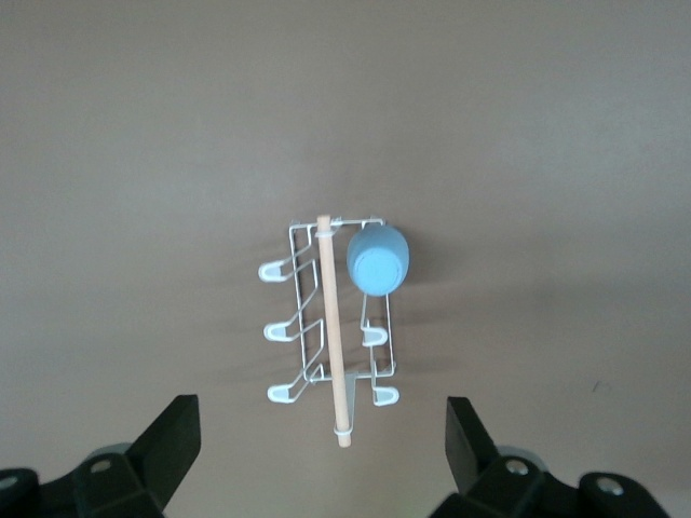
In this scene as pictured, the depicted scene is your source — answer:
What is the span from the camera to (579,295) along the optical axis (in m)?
0.593

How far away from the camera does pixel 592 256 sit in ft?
1.918

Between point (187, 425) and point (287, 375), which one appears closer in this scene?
point (187, 425)

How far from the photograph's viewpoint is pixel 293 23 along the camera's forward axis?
56.0cm

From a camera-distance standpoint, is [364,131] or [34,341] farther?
[34,341]

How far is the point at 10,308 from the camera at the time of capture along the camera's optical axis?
0.637m

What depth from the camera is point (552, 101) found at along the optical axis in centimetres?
55.8

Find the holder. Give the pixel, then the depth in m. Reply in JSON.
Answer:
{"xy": [329, 324], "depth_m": 0.437}

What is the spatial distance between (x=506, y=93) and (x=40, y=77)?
0.649 metres

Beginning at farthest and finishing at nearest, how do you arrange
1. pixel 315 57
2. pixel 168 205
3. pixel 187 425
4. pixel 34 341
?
pixel 34 341, pixel 168 205, pixel 315 57, pixel 187 425

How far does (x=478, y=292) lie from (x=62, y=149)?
636 millimetres

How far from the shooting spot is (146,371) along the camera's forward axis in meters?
0.643

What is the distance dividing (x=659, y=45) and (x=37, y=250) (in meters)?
0.915

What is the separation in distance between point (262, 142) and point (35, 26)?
1.157ft

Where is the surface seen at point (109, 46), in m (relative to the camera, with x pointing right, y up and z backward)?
(-0.332, 0.301, -0.576)

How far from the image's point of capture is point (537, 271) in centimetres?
59.1

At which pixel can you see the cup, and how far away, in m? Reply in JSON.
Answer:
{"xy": [378, 259], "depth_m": 0.438}

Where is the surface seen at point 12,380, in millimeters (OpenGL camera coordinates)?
(-531, -184, -655)

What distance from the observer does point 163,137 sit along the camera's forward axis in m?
0.590
